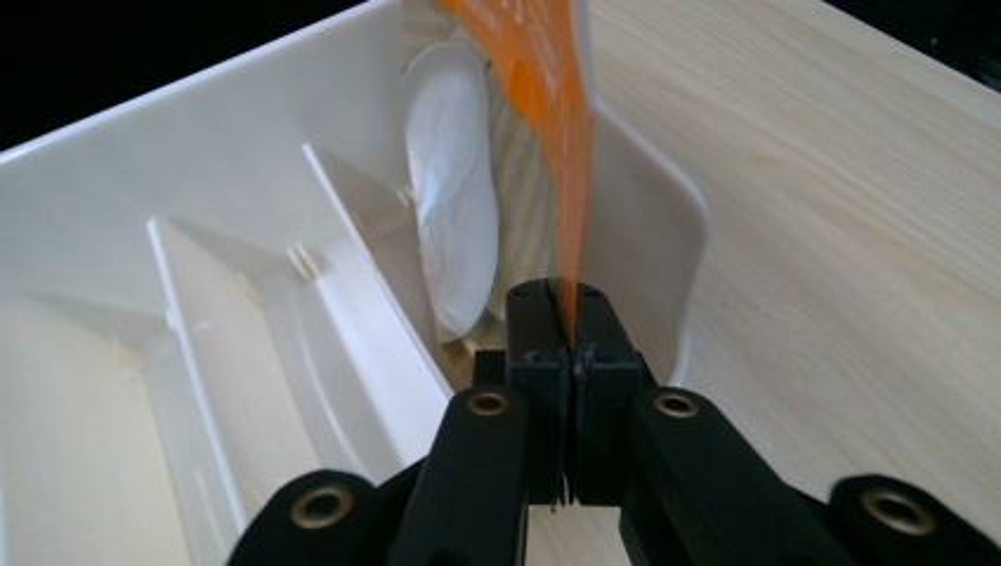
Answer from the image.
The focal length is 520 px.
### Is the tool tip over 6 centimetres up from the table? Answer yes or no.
Yes

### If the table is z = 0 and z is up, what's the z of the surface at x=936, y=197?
Around 0.0 centimetres

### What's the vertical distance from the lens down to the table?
Around 18.2 centimetres

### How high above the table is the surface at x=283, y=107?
Around 7.9 centimetres

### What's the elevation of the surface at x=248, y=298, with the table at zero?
Around 1.5 centimetres

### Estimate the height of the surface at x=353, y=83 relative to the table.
Around 7.7 centimetres

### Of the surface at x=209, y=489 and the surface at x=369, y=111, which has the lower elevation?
The surface at x=209, y=489

